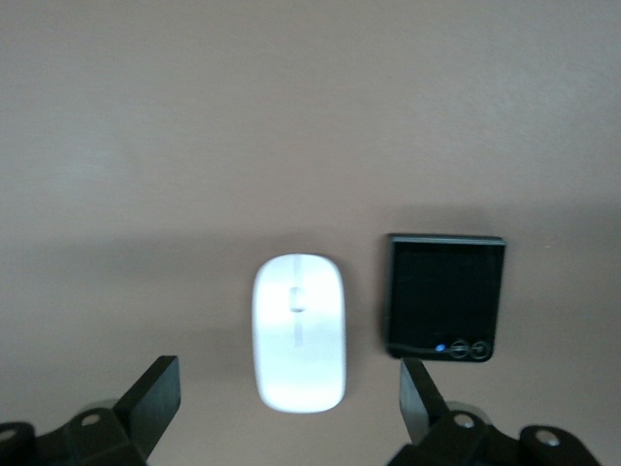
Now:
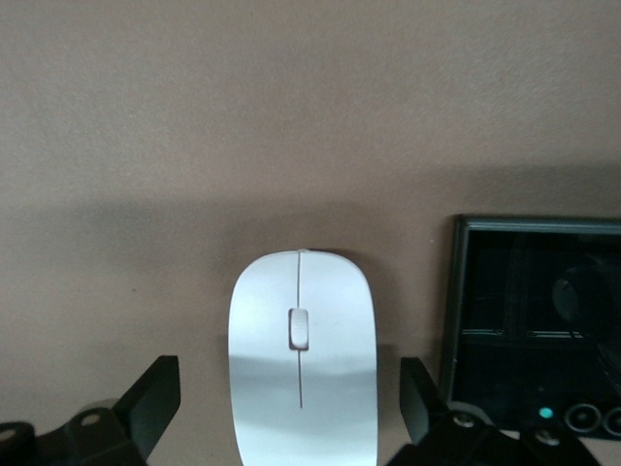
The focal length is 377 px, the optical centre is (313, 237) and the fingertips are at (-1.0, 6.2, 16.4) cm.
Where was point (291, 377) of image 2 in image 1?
[292, 328]
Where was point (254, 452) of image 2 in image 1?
[271, 374]
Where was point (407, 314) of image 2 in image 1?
[361, 291]
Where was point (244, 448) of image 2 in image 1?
[263, 373]
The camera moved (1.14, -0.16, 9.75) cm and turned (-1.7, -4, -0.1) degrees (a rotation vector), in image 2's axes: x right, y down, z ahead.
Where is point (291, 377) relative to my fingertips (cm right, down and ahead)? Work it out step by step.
In image 1: (292, 328)
Lens distortion: small
Corrected for the turn = (292, 328) rotated by (1.7, 4, 0.1) degrees = (318, 316)
Disparity in y = 316 − 377 = -61 px
Pixels from centre = 316 − 237 = 79 px
Depth = (focal length × move down − pixels from centre × move ahead) / disparity = (377 × (-0.16) − 79 × 9.75) / (-61) = (-60.32 − 770.25) / (-61) = -830.57 / (-61) = 13.6 cm
Right of the camera = (x − centre x) × depth / focal length = (291 − 313) × 13.6 / 377 = -0.8 cm
Down from the camera = (y − centre y) × depth / focal length = (377 − 237) × 13.6 / 377 = 5.1 cm
Offset = (right, down, depth) − fingertips = (-0.8, 5.1, 13.6) − (-1.0, 6.2, 16.4) = (0.2, -1.1, -2.8) cm
Between the fingers? maybe
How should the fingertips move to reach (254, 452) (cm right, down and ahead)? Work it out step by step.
In image 1: (271, 374)
Lens distortion: small
Corrected for the turn = (271, 374) rotated by (1.7, 4, 0.1) degrees = (298, 361)
Disparity in y = 361 − 452 = -91 px
Pixels from centre = 361 − 237 = 124 px
Depth = (focal length × move down − pixels from centre × move ahead) / disparity = (377 × (-0.16) − 124 × 9.75) / (-91) = (-60.32 − 1209) / (-91) = -1269.32 / (-91) = 13.9 cm
Right of the camera = (x − centre x) × depth / focal length = (254 − 313) × 13.9 / 377 = -2.2 cm
Down from the camera = (y − centre y) × depth / focal length = (452 − 237) × 13.9 / 377 = 7.9 cm
Offset = (right, down, depth) − fingertips = (-2.2, 7.9, 13.9) − (-1.0, 6.2, 16.4) = (-1.2, 1.7, -2.5) cm
Between the fingers? maybe
